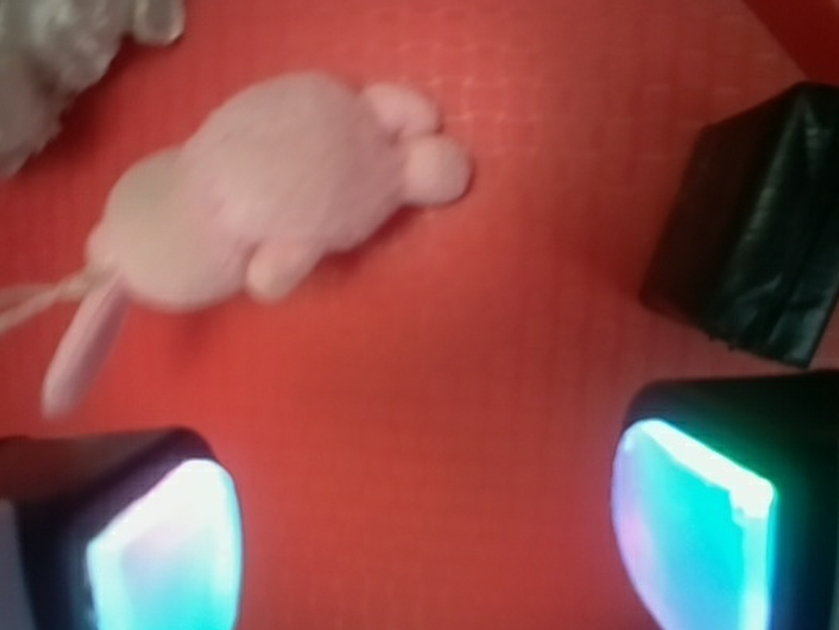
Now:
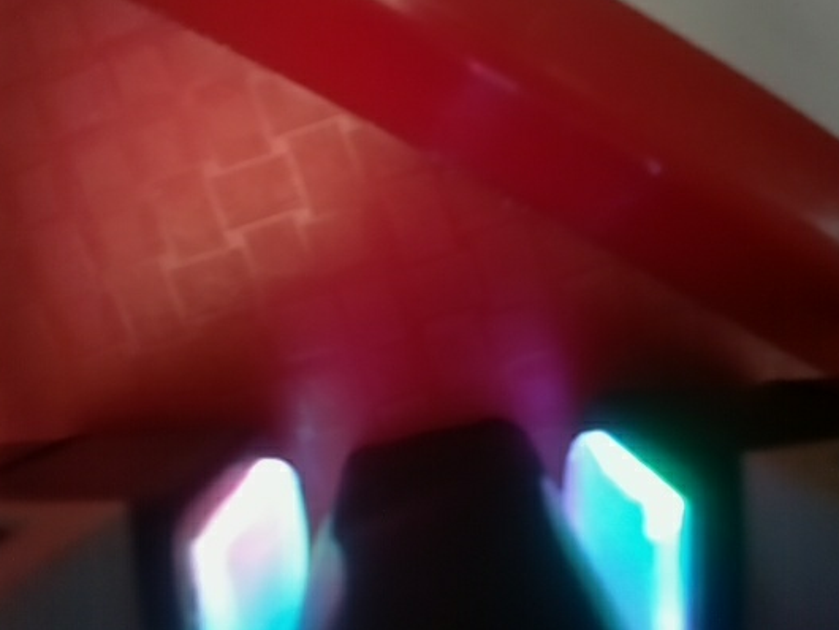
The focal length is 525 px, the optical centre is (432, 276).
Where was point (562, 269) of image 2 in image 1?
[733, 46]
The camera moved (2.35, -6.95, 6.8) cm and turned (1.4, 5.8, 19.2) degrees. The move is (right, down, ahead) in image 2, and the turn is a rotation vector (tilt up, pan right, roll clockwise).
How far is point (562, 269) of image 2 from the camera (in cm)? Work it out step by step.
In image 1: (733, 46)
Lens distortion: too large to triangulate
Depth: about 5.8 cm
